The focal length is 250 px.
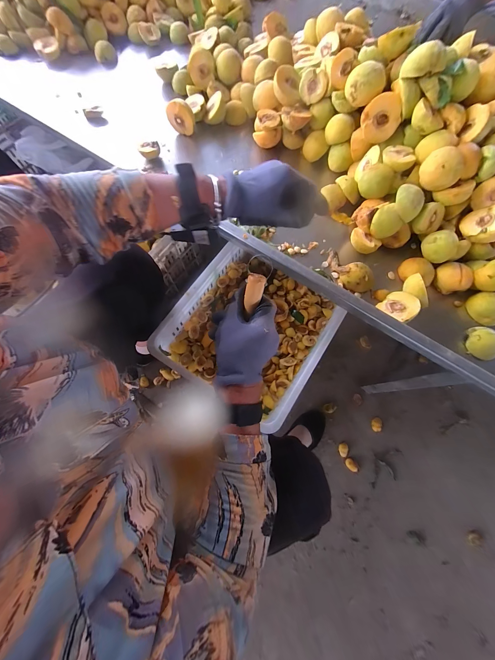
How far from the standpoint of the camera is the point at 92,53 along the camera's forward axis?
0.735 m

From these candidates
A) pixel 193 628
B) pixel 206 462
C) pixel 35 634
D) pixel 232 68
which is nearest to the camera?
pixel 35 634

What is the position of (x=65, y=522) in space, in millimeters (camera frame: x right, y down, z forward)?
(-122, 128, 165)

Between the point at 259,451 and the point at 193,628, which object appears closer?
the point at 193,628

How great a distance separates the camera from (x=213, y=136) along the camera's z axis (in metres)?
0.687

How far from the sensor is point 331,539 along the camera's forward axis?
75.4 cm

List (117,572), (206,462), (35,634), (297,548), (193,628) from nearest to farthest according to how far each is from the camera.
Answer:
(35,634)
(117,572)
(193,628)
(206,462)
(297,548)

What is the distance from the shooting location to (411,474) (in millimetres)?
797

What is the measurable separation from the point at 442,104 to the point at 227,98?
0.504 metres

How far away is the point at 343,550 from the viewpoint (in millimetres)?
734

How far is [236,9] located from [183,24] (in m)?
0.187

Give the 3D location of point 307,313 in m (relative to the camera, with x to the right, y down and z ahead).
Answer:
(0.174, -0.051, 0.730)

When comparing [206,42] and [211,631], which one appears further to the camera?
[206,42]

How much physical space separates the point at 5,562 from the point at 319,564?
87.8 centimetres

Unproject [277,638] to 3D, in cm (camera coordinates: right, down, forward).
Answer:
(8.9, 93.4, 76.4)

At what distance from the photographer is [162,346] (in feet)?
2.043

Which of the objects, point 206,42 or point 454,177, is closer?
point 454,177

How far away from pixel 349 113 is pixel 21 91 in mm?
969

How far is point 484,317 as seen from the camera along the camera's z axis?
1.550 feet

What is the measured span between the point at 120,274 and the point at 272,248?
318 mm

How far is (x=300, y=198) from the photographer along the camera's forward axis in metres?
0.328

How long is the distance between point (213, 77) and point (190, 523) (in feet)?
3.243

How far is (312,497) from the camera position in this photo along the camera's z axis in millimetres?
348
